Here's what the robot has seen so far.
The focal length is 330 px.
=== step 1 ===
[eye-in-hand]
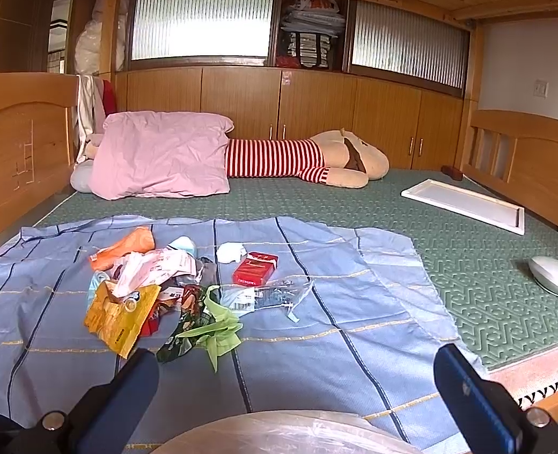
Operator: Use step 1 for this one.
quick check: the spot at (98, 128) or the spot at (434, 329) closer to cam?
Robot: the spot at (434, 329)
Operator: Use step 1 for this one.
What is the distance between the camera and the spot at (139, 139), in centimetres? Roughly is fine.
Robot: 111cm
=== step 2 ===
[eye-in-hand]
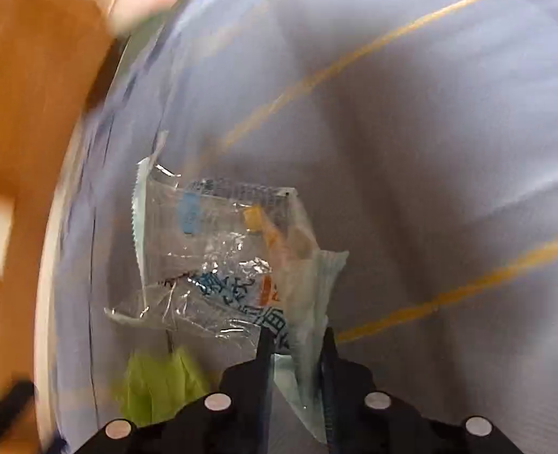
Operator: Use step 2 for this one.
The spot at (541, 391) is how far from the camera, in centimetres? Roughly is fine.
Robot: 8cm
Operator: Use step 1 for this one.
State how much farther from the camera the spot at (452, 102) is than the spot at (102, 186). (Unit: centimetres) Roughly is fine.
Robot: 61cm
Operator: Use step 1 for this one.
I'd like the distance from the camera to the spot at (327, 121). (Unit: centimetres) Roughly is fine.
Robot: 161cm
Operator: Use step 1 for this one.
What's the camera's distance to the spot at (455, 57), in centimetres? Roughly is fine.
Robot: 154cm
